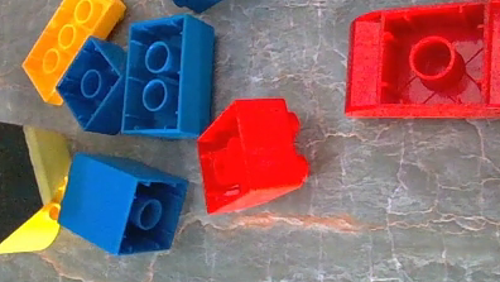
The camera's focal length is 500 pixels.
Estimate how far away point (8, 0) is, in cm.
30.3
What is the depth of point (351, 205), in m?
0.177
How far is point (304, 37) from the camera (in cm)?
19.4
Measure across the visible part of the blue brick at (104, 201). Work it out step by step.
Real size ≈ 5.0 cm
Edges: (64, 191), (178, 222)
Size in pixels = √((178 - 64)² + (222 - 191)²) = 118 px
